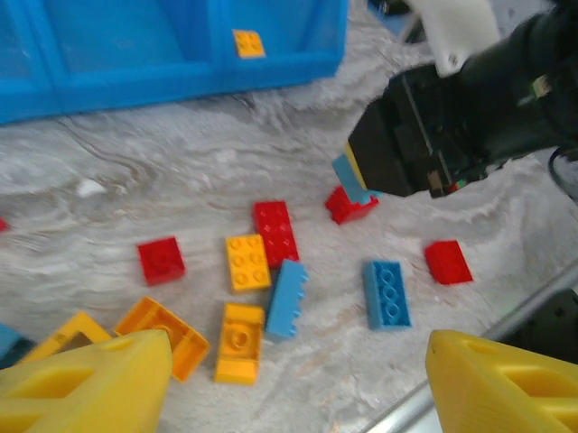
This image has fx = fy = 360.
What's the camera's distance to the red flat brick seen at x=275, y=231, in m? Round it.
0.33
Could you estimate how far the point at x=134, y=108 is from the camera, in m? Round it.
0.37
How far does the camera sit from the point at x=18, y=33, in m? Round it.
0.27
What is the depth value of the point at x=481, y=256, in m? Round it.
0.41
